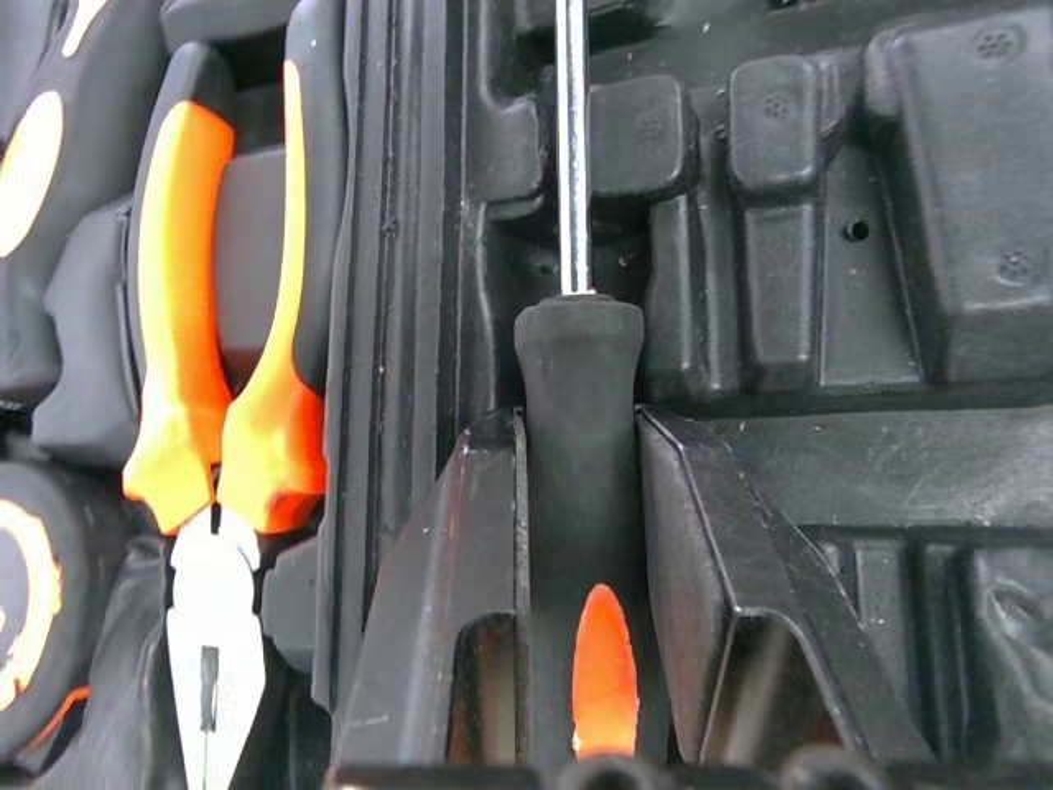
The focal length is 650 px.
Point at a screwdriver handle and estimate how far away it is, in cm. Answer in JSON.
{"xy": [173, 460], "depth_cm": 11.2}
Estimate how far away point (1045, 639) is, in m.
0.07
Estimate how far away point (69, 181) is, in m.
0.13
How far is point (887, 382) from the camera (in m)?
0.09
